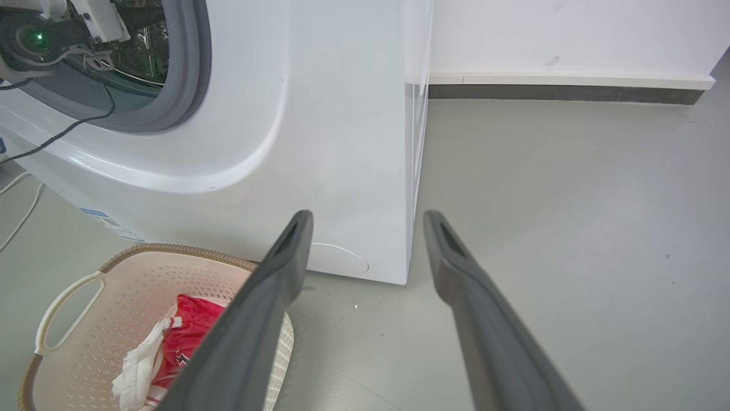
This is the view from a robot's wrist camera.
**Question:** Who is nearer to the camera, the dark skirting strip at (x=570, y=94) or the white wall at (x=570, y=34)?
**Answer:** That would be the white wall.

